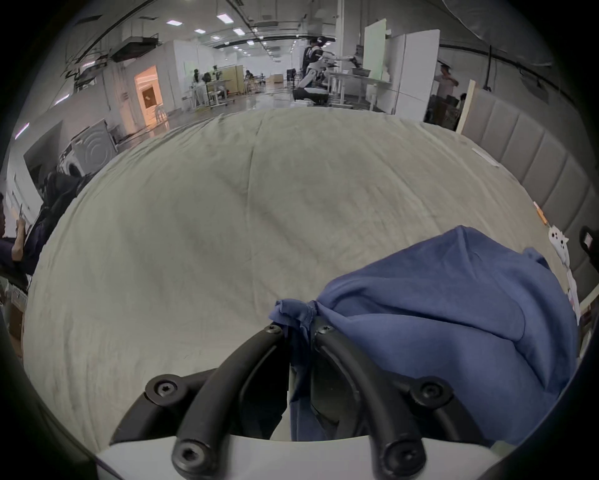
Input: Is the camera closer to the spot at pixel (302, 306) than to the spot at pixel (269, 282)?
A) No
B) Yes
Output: B
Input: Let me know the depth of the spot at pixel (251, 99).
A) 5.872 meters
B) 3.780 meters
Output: B
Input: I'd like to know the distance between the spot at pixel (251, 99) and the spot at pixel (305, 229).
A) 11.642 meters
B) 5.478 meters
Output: B
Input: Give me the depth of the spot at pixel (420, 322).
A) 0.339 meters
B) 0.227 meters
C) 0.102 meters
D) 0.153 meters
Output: C
